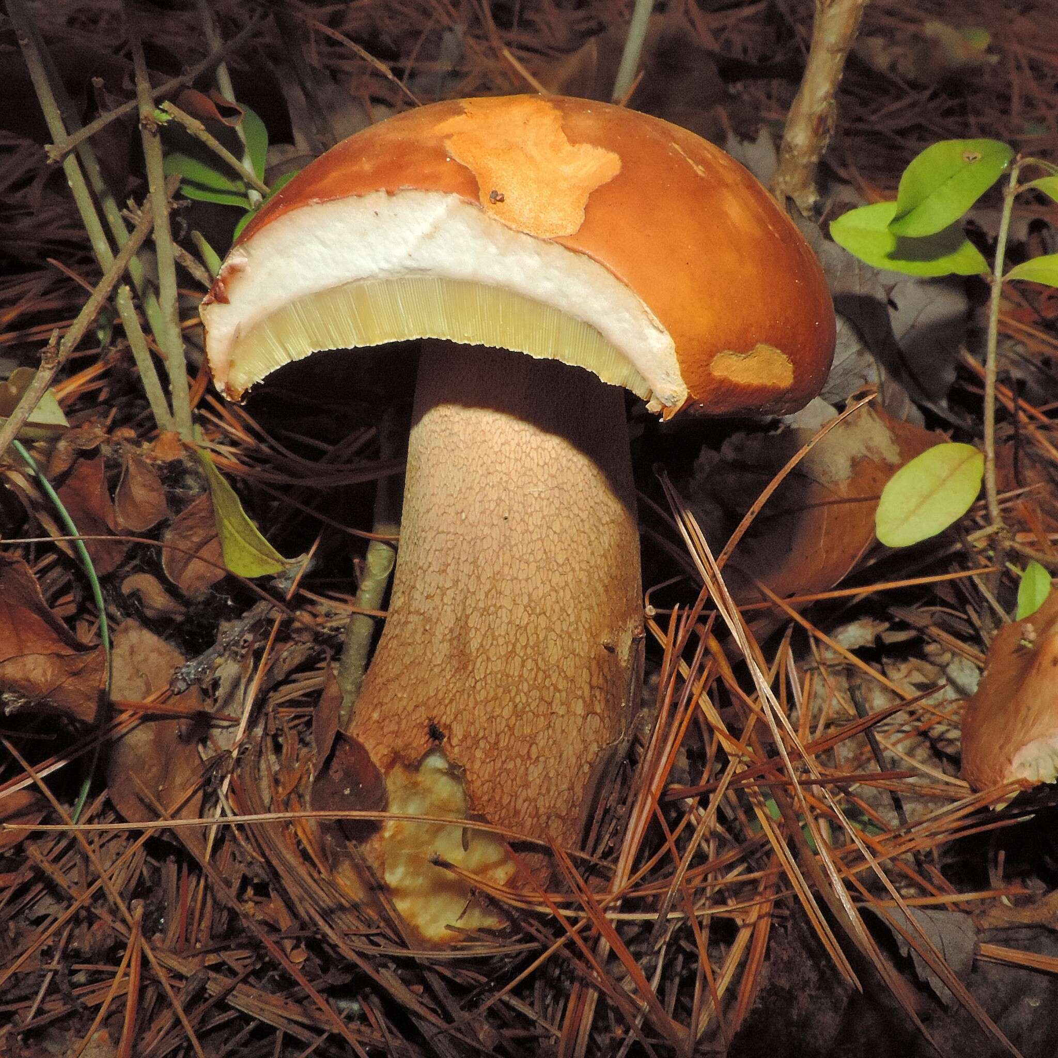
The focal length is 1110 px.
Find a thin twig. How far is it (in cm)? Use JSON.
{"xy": [163, 245], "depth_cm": 22.4}
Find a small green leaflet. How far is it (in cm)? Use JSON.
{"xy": [905, 251], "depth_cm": 23.1}
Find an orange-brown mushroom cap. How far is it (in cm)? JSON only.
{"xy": [597, 218], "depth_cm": 16.9}
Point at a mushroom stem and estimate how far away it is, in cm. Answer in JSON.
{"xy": [510, 591], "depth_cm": 21.0}
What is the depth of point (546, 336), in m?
0.175
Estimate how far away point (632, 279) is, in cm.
16.7
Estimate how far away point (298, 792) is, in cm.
21.9
